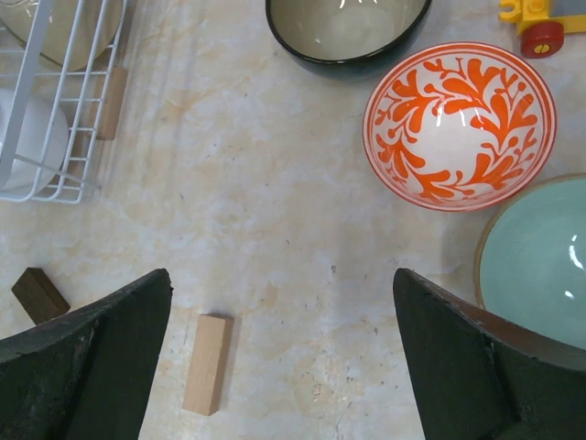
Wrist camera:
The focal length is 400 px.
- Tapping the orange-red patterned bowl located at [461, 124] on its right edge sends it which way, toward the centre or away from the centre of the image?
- toward the centre
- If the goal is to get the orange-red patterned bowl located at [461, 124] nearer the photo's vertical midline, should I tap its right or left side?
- right
